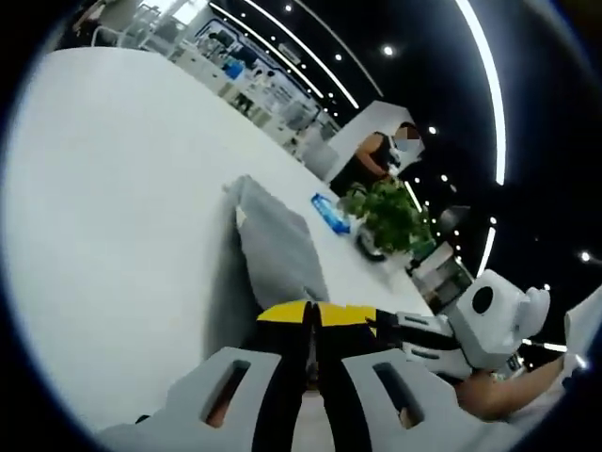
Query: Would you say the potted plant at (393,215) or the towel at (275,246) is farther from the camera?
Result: Of the potted plant at (393,215) and the towel at (275,246), the more remote from the camera is the potted plant.
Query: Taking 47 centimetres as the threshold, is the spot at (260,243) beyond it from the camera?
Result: no
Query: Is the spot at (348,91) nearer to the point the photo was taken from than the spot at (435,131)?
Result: no
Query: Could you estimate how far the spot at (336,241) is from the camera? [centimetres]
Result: Along the camera's viewing axis, the spot at (336,241) is 60.6 centimetres out.
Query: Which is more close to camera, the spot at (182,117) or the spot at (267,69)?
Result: Depth-wise, of the spot at (182,117) and the spot at (267,69), the nearer is the spot at (182,117).
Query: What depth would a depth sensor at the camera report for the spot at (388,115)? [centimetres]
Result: Along the camera's viewing axis, the spot at (388,115) is 339.8 centimetres out.
